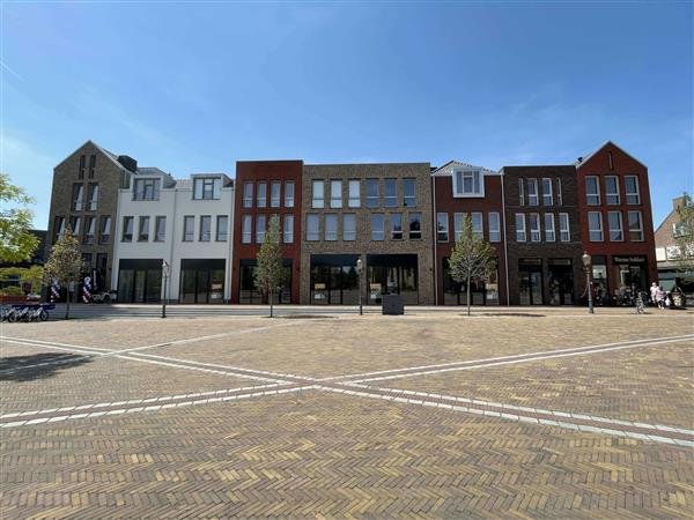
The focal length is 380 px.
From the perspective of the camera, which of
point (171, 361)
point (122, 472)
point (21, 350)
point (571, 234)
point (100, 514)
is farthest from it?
point (571, 234)

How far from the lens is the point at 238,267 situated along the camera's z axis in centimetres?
3131

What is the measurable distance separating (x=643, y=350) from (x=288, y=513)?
10.7 meters

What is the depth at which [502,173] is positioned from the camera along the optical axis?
101 ft

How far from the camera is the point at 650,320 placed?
17625 millimetres

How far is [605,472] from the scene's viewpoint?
11.6ft

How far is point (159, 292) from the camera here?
31.9m

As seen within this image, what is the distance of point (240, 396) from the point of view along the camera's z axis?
5941 millimetres

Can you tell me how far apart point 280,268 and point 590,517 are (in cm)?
2192

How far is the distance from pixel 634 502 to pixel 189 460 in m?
3.99

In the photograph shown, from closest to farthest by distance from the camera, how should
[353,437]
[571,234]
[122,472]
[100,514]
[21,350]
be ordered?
[100,514] < [122,472] < [353,437] < [21,350] < [571,234]

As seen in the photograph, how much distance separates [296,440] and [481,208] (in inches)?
1163

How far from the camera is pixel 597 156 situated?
3075 cm

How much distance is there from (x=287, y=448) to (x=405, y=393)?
258 cm

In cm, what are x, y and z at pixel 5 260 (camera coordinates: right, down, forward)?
(-893, 2, 980)

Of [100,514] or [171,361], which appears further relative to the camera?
[171,361]

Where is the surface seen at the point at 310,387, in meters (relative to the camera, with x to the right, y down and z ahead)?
(-0.62, 2.18, 6.41)

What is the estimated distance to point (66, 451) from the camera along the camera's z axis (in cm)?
402

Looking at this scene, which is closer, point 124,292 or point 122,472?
point 122,472

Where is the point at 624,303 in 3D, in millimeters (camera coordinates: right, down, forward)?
(20753, 3249, 28125)

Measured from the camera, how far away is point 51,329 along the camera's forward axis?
53.0ft

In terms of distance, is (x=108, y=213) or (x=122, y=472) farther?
(x=108, y=213)

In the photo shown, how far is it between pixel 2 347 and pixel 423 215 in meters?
26.3
